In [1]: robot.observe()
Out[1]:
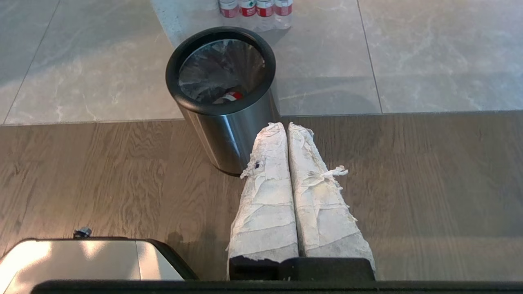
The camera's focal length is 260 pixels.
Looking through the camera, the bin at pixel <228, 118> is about forty-eight centimetres away.
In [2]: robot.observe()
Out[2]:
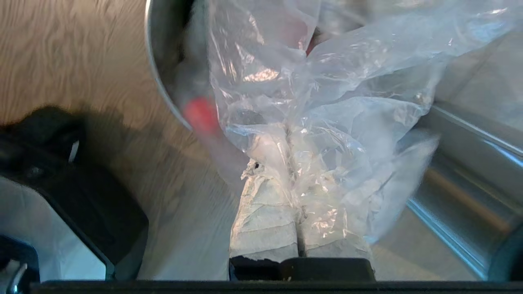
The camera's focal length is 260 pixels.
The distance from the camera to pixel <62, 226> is thirty-six centimetres.
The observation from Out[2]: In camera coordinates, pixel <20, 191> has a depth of thirty-four centimetres.
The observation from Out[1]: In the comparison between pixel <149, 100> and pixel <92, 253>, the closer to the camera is pixel <92, 253>.
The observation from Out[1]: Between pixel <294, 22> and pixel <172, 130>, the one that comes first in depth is pixel <172, 130>.
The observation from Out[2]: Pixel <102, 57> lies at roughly fifty-two centimetres from the camera.
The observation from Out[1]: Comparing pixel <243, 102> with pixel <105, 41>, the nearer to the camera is pixel <243, 102>.
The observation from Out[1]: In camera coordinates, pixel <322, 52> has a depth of ninety-four centimetres.
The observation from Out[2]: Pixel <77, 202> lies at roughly thirty-eight centimetres from the camera.
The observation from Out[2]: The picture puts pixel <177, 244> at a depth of sixty-eight centimetres.
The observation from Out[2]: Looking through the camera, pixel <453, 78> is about fifty-six centimetres away.
